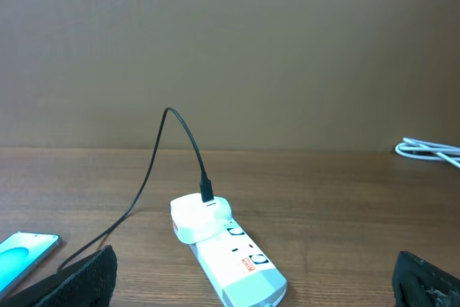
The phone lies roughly 374 mm from the fingertips.
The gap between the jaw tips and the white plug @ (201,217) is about 247 mm.
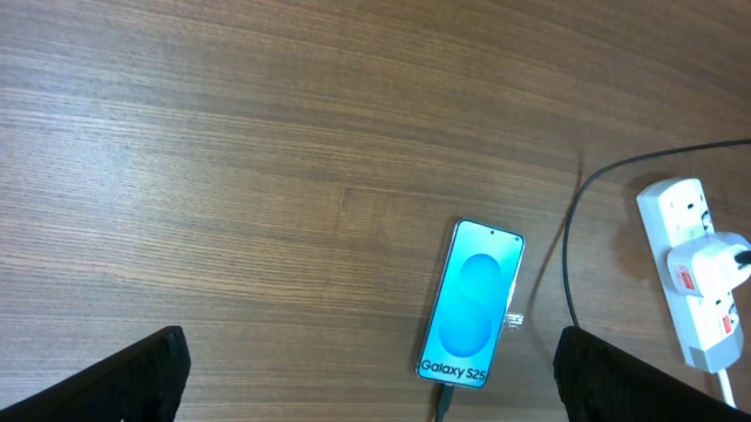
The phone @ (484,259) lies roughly 265 mm from the fingertips.
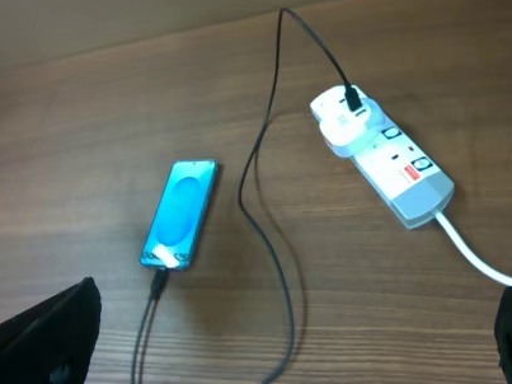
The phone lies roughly 432 mm from the fingertips.
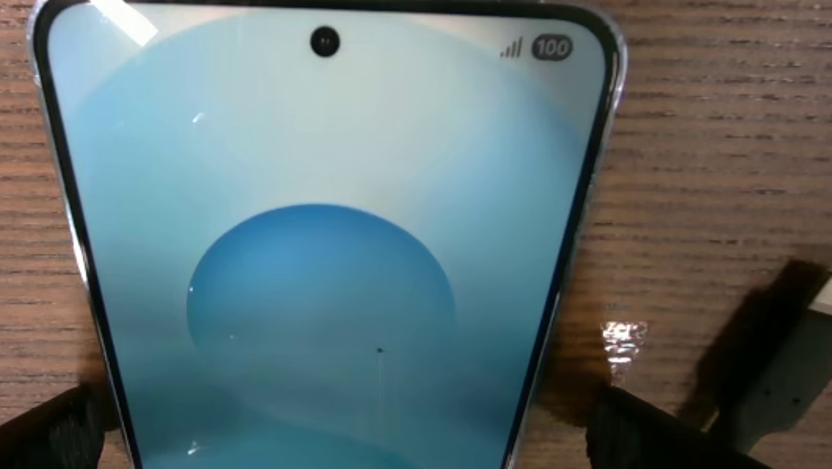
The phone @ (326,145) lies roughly 53 mm from the fingertips.
